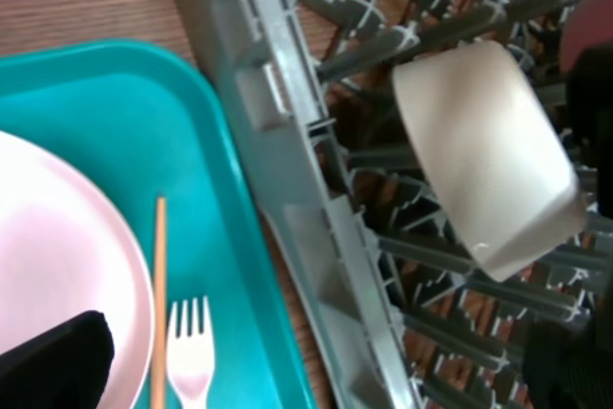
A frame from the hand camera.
fingertips → the dish rack at (420, 326) (cm) ... 18
tool-frame move to the teal tray at (106, 100) (cm; count right and down and forward as positive) ... [-11, -1, 15]
gripper line-up move for the fork at (188, 345) (cm; use signs: + is right and down) ... [-7, 11]
